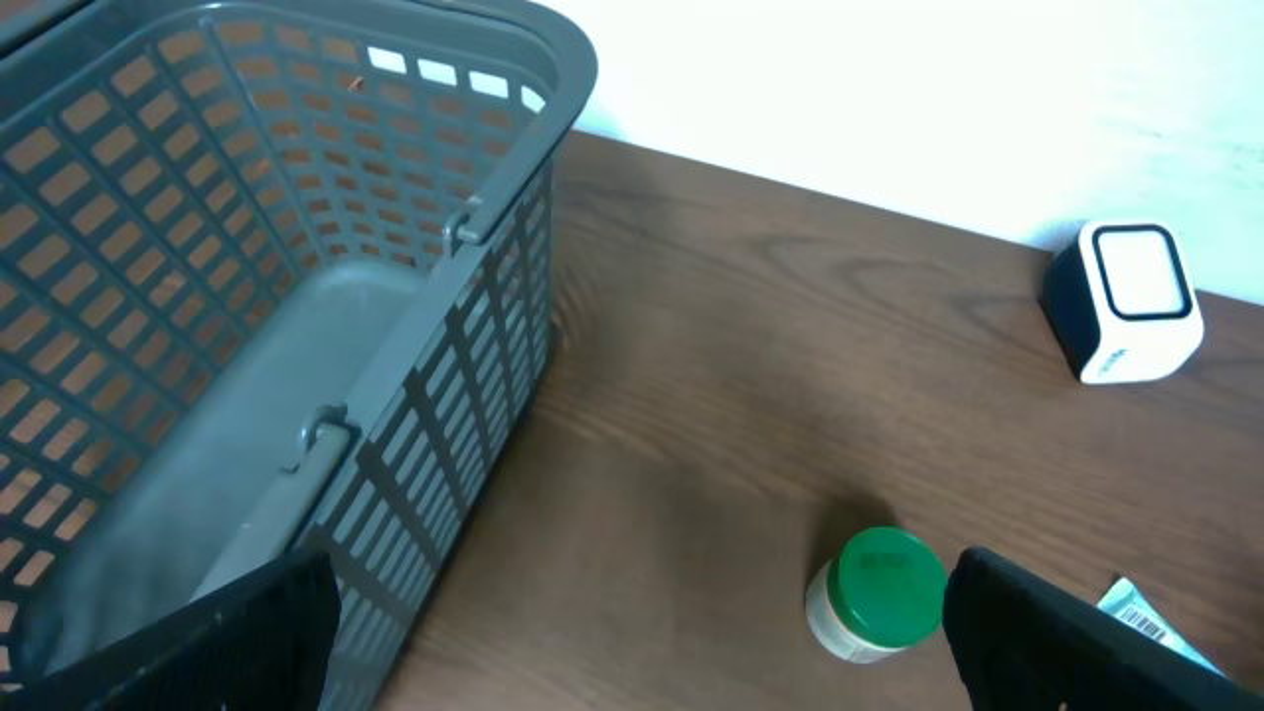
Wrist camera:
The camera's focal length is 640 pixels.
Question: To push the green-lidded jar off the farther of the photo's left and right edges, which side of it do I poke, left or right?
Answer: right

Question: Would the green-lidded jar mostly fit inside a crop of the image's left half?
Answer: no

